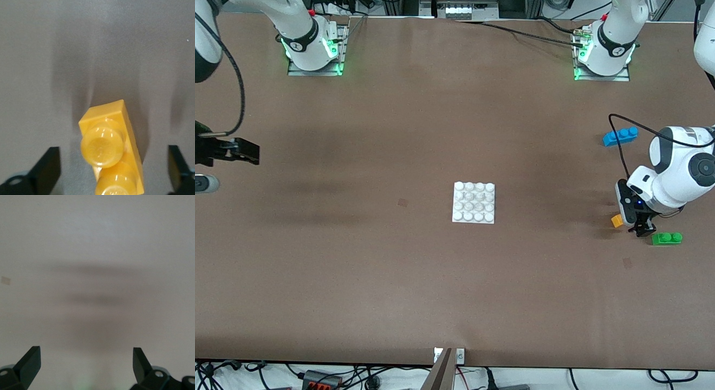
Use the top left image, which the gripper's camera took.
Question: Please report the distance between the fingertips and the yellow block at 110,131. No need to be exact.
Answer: Around 5 cm to the yellow block at 110,131.

